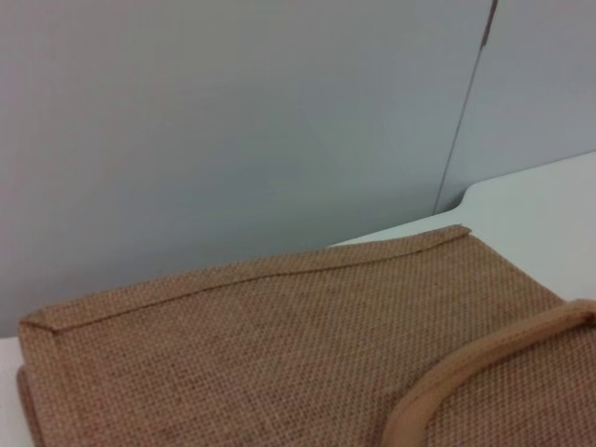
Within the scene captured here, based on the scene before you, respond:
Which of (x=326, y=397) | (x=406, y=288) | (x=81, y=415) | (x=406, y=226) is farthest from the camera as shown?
(x=406, y=226)

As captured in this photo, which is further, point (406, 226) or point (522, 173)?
point (522, 173)

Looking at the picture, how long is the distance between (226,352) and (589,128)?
0.436 m

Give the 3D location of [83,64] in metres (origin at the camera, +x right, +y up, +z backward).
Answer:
(-0.092, 0.072, -0.254)

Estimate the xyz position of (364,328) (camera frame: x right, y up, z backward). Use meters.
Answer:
(0.035, -0.049, -0.270)

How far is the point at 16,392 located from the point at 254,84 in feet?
0.611

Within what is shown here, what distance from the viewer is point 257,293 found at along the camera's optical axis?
27.2cm

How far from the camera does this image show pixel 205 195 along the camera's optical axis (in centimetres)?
32.6

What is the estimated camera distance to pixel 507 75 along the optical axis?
42.0 centimetres

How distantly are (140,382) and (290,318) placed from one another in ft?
0.240

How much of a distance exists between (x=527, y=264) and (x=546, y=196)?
0.371ft

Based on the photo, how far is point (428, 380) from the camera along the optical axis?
0.239 m

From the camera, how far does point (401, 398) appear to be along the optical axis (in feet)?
0.776

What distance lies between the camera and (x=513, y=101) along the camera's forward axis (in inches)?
17.29

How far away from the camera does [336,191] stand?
0.383 meters

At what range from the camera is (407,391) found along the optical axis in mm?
240

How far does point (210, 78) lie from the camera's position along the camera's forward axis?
0.290 meters

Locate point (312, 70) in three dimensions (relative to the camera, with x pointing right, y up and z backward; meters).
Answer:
(0.012, 0.088, -0.322)

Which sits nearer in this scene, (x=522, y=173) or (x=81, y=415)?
(x=81, y=415)

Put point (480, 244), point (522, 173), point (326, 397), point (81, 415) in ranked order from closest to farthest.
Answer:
point (81, 415) < point (326, 397) < point (480, 244) < point (522, 173)

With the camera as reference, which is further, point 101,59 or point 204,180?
point 204,180

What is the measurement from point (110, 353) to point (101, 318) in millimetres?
19
